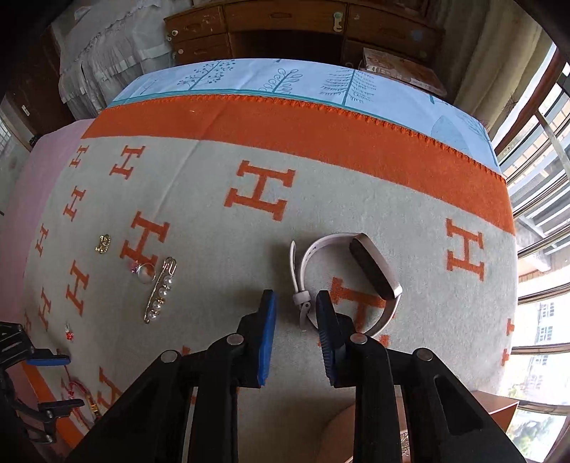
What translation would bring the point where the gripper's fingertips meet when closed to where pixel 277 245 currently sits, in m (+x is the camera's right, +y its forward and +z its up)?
(-0.013, 0.016, 0.036)

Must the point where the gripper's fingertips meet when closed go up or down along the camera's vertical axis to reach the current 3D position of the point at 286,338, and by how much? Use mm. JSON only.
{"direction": "down", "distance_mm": 21}

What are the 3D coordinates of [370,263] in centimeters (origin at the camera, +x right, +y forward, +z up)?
(4.5, 12.3, -1.1)

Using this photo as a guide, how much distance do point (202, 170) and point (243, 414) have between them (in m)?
0.190

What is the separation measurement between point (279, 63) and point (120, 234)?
0.971 feet

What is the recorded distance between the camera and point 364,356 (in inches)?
2.65

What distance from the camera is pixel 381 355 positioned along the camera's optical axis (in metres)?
0.066

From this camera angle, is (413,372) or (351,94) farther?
(351,94)

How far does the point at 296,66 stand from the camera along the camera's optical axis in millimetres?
227

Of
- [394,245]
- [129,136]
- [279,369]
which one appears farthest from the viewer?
[129,136]

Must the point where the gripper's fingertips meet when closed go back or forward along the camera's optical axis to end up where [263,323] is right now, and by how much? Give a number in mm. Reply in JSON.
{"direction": "back", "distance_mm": 40}

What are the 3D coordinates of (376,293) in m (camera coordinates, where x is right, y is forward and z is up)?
(0.053, 0.133, -0.032)

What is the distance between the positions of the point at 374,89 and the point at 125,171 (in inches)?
12.13

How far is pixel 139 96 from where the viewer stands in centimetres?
23.3

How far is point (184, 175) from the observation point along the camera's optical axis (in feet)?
0.547

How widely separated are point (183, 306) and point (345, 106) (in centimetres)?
23.9

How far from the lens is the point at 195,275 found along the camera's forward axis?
0.139 metres

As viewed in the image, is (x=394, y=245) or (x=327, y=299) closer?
(x=327, y=299)

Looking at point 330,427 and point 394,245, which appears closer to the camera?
point 330,427

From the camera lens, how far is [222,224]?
5.93 inches

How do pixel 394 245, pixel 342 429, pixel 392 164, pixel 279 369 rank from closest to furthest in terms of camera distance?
pixel 342 429, pixel 279 369, pixel 394 245, pixel 392 164

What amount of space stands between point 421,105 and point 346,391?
311 millimetres

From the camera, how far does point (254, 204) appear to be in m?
0.155

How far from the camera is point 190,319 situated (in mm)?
130

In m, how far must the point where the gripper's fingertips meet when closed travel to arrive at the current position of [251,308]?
0.029

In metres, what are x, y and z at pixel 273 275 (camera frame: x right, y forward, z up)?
(-0.013, 0.139, -0.020)

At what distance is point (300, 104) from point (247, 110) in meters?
0.056
